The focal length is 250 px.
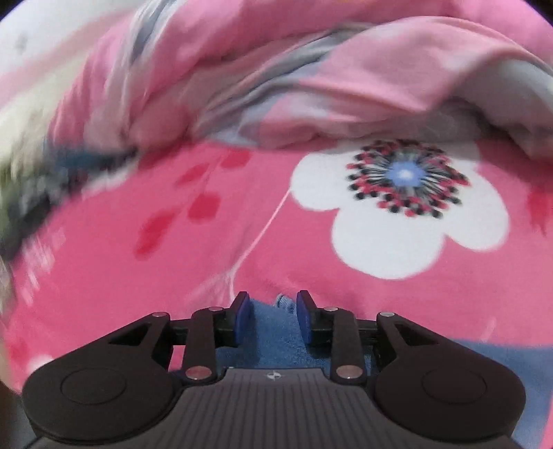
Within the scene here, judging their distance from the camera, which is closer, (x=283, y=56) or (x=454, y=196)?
(x=454, y=196)

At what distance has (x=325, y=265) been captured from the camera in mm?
207

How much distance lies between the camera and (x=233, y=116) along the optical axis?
0.351 meters

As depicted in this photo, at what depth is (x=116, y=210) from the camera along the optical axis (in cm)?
36.6

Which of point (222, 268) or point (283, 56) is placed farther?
point (283, 56)

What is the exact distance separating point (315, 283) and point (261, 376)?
14.5 centimetres

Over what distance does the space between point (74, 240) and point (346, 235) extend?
1.427 ft

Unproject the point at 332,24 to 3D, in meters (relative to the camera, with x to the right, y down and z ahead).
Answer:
(0.072, -0.266, 0.239)

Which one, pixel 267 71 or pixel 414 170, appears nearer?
pixel 414 170

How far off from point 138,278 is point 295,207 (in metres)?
0.185

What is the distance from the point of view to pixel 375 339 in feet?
0.278

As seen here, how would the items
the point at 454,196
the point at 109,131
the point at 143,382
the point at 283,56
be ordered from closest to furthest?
the point at 143,382 < the point at 454,196 < the point at 283,56 < the point at 109,131

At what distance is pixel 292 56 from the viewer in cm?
27.4

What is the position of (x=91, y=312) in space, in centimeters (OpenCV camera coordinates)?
(-21.5, 8.9, 23.6)

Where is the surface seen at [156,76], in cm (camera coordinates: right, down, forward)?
(-17.9, -23.9, 30.4)

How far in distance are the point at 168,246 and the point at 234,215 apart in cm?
8.3

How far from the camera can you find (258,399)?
49mm

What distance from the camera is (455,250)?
17.6 cm

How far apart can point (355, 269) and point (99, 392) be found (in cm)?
18.7

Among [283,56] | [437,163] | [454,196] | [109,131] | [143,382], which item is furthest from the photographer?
[109,131]

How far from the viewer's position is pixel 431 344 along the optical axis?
0.230ft

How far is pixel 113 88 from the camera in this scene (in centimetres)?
30.5

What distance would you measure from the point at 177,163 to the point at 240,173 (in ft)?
0.450
